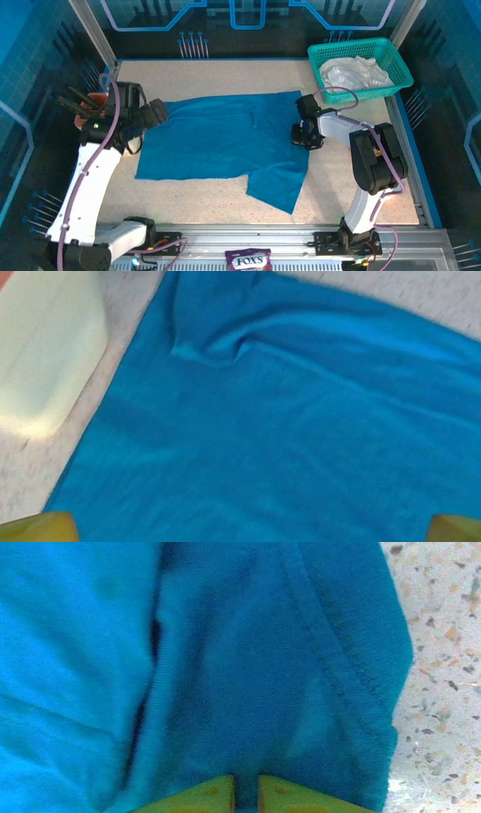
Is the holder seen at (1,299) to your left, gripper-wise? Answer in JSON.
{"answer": true}
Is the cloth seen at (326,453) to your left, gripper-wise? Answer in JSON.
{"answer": false}
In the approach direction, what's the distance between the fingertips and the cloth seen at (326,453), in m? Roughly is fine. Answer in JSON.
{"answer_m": 0.23}
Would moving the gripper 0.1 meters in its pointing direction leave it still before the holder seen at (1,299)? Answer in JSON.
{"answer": false}
